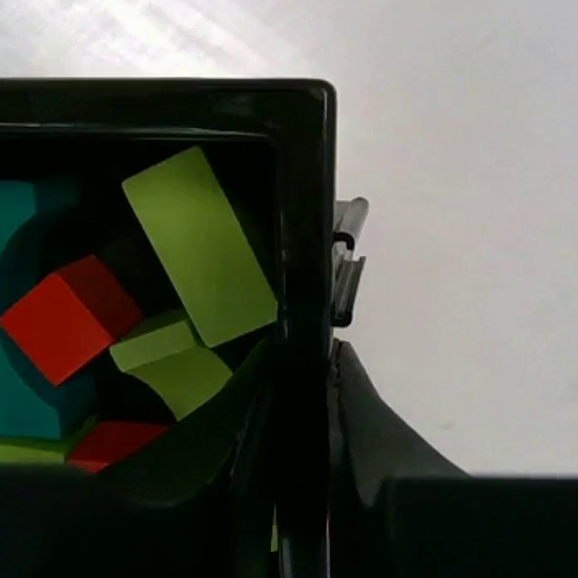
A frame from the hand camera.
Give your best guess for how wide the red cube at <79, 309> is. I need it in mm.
30 mm
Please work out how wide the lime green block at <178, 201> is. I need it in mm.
21 mm
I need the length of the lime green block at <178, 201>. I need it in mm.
46 mm
